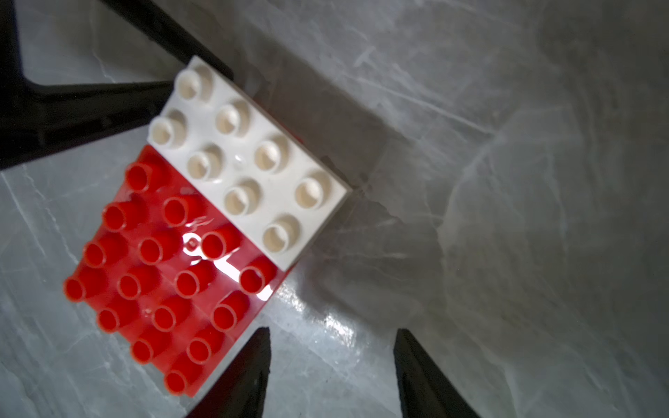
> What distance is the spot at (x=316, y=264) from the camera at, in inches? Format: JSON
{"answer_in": 4.6}
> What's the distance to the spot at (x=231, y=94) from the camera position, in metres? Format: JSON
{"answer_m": 0.073}
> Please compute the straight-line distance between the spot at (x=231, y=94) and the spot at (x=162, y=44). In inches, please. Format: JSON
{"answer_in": 1.3}
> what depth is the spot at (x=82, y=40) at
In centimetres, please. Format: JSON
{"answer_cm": 12.1}
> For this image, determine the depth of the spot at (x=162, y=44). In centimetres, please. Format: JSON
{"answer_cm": 8.0}
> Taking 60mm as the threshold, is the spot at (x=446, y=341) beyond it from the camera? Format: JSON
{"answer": true}
